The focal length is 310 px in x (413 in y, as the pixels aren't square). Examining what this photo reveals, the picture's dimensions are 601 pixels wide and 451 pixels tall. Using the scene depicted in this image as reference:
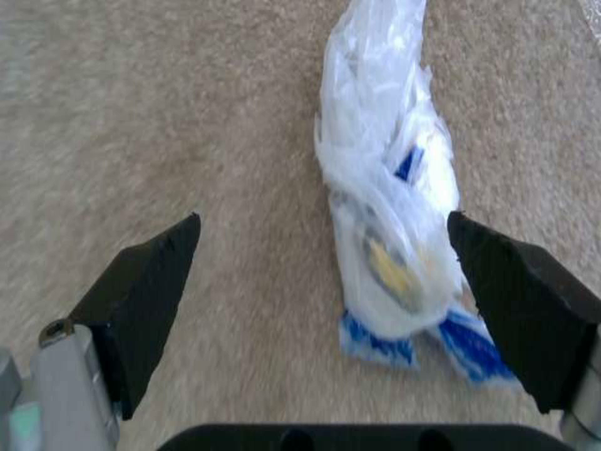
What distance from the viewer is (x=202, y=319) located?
144 millimetres

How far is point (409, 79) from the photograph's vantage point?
0.467ft

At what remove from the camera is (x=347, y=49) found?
13.5 centimetres

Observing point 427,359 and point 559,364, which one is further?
point 427,359

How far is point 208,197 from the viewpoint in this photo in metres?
0.15

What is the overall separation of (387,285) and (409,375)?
0.04 meters

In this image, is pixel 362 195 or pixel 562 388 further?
pixel 362 195

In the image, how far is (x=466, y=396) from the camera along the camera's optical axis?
5.87 inches

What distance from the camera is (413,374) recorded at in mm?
148

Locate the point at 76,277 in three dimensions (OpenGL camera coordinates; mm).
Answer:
(-103, -18, -138)

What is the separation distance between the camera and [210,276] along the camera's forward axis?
14.8 cm

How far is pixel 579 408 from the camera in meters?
0.07

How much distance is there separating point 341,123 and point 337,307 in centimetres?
6.7

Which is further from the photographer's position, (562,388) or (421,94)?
(421,94)

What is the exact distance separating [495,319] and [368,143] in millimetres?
72

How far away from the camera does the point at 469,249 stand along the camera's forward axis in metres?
0.11

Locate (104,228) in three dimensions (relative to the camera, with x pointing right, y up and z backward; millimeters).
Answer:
(-93, -1, -143)

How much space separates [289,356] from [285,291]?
0.076ft

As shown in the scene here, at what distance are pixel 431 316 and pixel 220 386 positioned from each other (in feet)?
0.32

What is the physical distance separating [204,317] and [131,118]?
8.2 cm

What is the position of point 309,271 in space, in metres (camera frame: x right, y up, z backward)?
(0.004, -0.017, -0.155)
